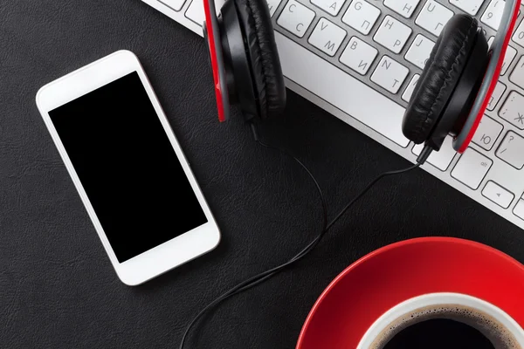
would the white smartphone be more than 2.7 centimetres across
=> Yes
distance camera the long keyboard spacebar key at column 341, row 90
=> 40.2 centimetres
How long would a straight line from the headphone ear cup at column 440, row 78 to the white smartphone at column 127, row 167 be?
=> 17.7 centimetres
Which is closer: the headphone ear cup at column 440, row 78, the white smartphone?
=> The headphone ear cup
What's the minimum gripper opening that fits around the square keyboard key at column 472, row 168?
=> 1.6 centimetres
The long keyboard spacebar key at column 341, row 90: how long?
=> 8.9 centimetres
Estimate, in the real 3D scene, the distance from the long keyboard spacebar key at column 341, row 90 to the square keyboard key at column 472, row 168.
=> 8.1 centimetres
